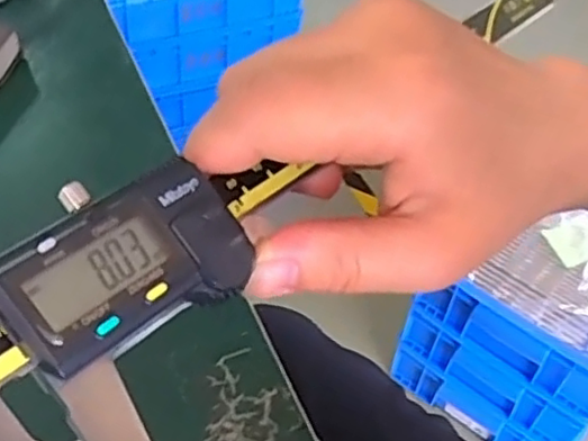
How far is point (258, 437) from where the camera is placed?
0.354 meters

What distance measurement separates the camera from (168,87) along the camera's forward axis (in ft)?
4.254

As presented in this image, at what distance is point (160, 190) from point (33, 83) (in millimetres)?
390

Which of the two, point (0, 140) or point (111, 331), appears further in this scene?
point (0, 140)

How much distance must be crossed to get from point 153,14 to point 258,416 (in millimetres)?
987

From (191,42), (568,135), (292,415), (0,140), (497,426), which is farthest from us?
(191,42)

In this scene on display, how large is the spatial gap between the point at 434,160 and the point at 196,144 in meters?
0.059

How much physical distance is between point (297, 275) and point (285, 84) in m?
0.046

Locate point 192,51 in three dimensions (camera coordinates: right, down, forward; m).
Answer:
(-0.175, -0.287, 1.286)

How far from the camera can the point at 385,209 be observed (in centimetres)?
20.1

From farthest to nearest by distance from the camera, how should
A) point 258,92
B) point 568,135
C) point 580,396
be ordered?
1. point 580,396
2. point 568,135
3. point 258,92

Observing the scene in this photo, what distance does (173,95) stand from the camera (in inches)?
51.72

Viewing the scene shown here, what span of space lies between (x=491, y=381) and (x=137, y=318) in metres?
0.959

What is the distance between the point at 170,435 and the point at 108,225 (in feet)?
0.703

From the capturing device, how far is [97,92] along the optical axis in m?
0.510

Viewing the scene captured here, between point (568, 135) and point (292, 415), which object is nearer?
point (568, 135)

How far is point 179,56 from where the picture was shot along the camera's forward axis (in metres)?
1.279

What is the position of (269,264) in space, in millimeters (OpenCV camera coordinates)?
(-6, 11, 181)

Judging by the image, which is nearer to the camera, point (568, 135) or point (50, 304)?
point (50, 304)

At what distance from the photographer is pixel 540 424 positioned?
3.369ft

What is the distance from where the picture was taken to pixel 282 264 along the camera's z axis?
182 mm

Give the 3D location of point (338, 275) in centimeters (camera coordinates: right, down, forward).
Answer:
(1.1, 1.4, 18.6)

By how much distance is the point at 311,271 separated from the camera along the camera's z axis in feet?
0.607
